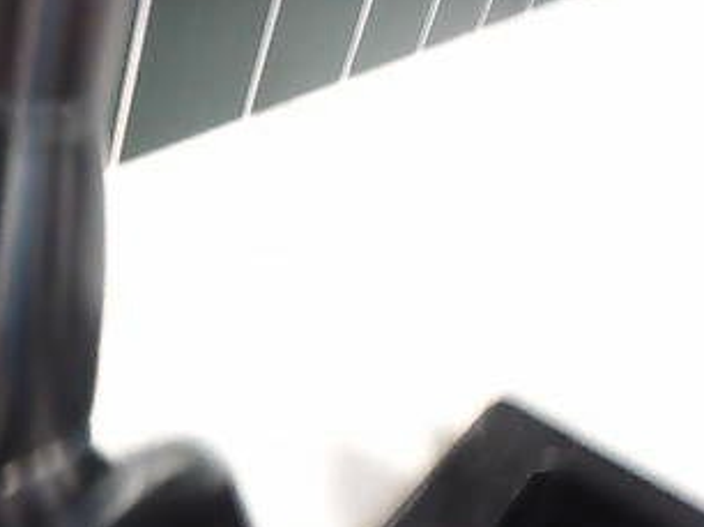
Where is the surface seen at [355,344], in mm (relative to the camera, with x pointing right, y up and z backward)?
(1, -30, -393)

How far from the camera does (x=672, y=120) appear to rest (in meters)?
0.77

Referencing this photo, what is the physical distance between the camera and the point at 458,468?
34.2 cm

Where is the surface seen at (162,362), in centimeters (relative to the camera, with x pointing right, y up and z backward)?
(-6.3, -3.3, -34.4)

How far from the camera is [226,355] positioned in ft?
1.18

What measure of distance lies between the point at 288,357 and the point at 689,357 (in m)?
0.19

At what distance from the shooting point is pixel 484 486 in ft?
1.10

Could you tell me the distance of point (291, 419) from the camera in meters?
0.34

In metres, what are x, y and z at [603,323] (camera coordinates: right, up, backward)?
(0.108, -0.026, -0.469)

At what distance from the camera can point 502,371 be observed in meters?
0.41

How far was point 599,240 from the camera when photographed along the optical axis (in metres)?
0.55

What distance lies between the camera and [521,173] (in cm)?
59.4

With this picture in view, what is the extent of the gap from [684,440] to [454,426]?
0.314 ft

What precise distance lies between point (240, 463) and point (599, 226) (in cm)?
30.6

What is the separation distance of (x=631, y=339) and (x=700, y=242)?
0.475ft

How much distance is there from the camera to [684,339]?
0.48m
